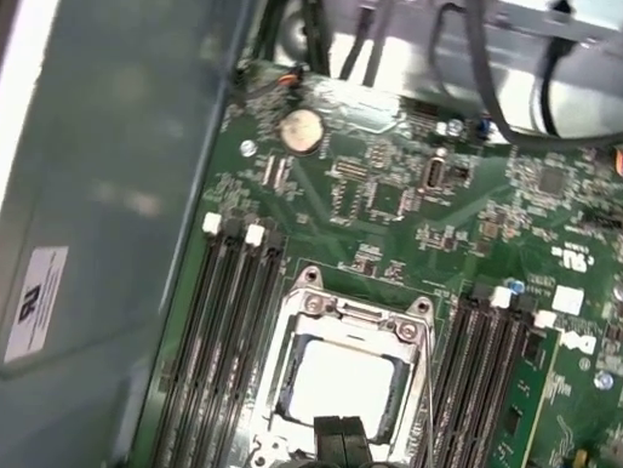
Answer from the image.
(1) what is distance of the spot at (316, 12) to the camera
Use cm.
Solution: 24.6 cm.
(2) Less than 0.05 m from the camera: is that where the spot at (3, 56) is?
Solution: No.
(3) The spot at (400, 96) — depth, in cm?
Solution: 23.5 cm.
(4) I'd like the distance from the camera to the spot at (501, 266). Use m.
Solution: 0.231 m.
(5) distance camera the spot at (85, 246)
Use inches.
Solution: 5.7 in.
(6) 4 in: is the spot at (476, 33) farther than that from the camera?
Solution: Yes.
